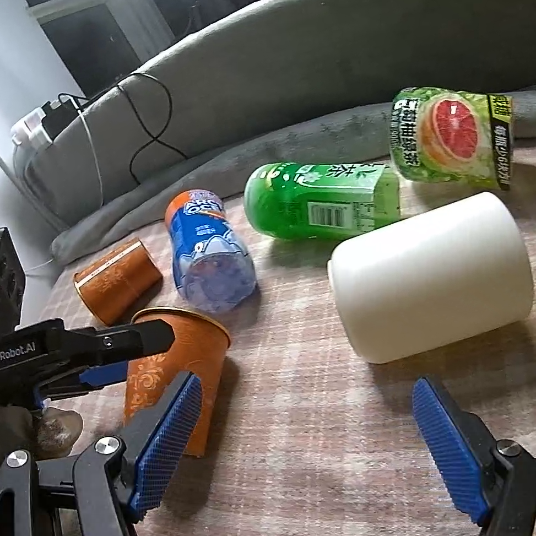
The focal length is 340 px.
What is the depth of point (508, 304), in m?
0.141
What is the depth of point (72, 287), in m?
0.452
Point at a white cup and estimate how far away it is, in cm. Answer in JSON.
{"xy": [444, 275], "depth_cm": 14.3}
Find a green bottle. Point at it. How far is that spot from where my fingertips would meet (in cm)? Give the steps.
Where the fingertips would meet: at (307, 382), depth: about 12.9 cm
Green bottle: at (291, 200), depth: about 25.0 cm
Ahead = object depth - fingertip depth = 25.0 - 12.9 = 12.1 cm
Right of the fingertips: about -1.1 cm
Down from the fingertips: about -10.3 cm
Distance = sqrt(ahead^2 + right^2 + down^2) = sqrt(12.1^2 + (-1.1)^2 + (-10.3)^2) = 15.9 cm
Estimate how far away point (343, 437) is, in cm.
17.5
